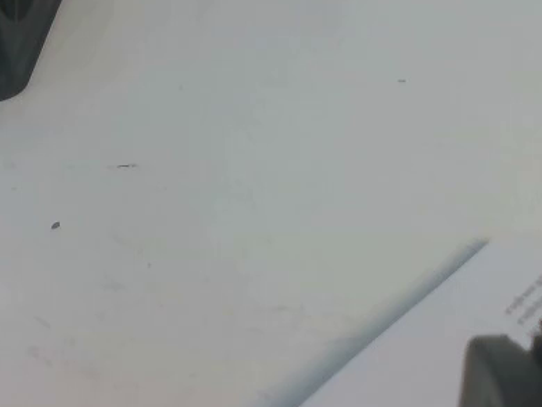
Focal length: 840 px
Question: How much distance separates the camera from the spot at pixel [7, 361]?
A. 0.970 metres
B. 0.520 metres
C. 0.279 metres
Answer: C. 0.279 metres

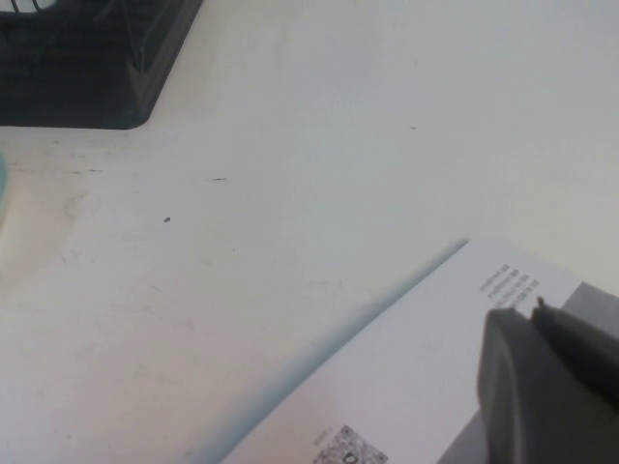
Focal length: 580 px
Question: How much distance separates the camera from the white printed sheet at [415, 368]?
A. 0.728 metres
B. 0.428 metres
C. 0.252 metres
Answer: C. 0.252 metres

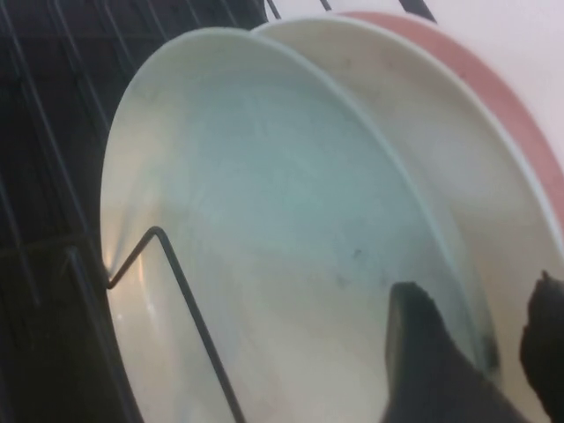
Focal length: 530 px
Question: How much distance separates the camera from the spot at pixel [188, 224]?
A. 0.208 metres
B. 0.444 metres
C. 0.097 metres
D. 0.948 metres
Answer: A. 0.208 metres

